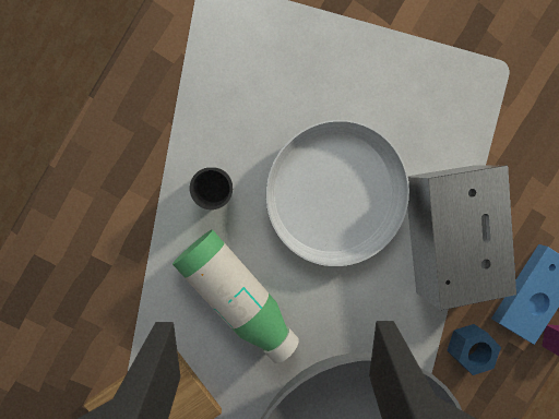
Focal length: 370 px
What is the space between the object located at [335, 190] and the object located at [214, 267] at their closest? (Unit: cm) Roughly 3.8 cm.
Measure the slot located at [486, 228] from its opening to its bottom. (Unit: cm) Roughly 0.5 cm.
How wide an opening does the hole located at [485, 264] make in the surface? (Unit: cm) Roughly 0.9 cm.
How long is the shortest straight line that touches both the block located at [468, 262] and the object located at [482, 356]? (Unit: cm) Roughly 4.3 cm.
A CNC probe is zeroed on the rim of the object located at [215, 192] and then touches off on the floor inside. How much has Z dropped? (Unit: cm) Roughly 3.3 cm.
